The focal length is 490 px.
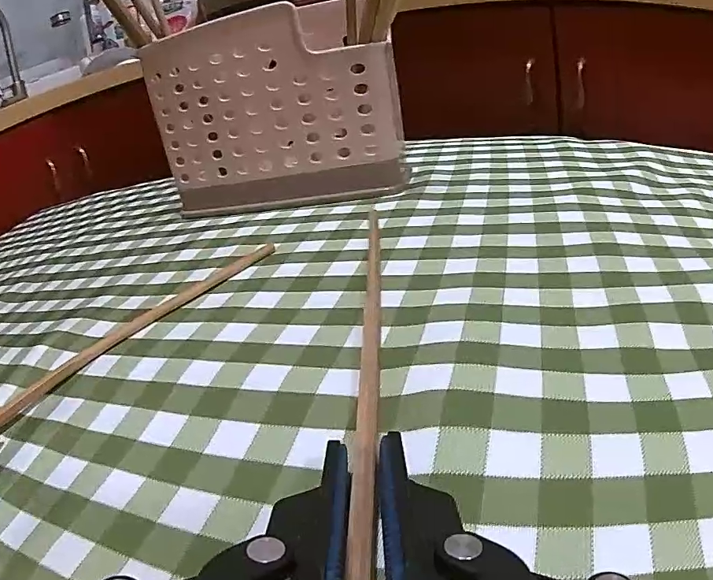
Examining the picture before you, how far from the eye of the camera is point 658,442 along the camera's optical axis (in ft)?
0.365

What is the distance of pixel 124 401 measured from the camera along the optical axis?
6.70 inches

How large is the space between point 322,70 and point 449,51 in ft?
1.437

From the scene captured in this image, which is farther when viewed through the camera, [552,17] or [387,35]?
[552,17]

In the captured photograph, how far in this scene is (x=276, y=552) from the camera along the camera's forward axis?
0.075 metres

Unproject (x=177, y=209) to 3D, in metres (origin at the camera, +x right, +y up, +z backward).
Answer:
(-0.162, 0.076, -0.416)

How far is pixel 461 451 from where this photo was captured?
0.124 meters

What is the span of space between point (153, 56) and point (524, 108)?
0.504 m

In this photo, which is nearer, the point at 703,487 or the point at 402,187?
the point at 703,487

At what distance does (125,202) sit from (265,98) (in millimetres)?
270

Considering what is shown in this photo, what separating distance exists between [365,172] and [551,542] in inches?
10.81

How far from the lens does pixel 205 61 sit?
0.992 ft

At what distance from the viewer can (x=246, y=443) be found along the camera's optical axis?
0.143 meters

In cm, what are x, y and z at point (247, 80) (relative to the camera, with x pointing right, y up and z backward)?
(-7.4, 14.4, -30.5)

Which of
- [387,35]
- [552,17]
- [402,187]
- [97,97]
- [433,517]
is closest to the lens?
[433,517]

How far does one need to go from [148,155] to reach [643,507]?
989 millimetres

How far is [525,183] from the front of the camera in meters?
0.317

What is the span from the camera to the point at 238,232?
314 mm

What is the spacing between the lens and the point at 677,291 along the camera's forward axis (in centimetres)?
17.4

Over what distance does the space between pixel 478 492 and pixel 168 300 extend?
0.593ft

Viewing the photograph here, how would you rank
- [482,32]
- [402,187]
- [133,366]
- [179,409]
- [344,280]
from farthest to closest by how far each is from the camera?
[482,32] → [402,187] → [344,280] → [133,366] → [179,409]

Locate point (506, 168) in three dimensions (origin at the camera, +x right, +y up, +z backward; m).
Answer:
(0.114, 0.095, -0.352)

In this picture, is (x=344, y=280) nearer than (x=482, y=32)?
Yes
